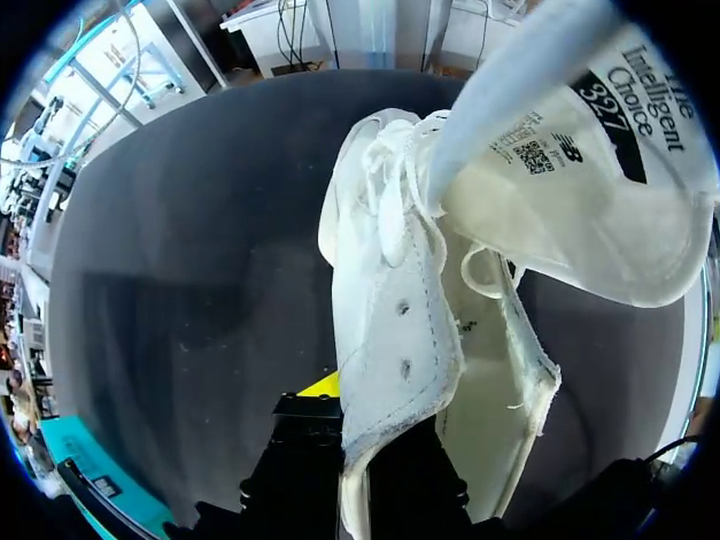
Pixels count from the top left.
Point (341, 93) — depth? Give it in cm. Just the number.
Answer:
22.8
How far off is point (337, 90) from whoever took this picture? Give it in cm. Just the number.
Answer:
23.0
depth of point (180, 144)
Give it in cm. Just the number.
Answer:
23.7
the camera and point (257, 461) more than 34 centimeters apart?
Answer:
no
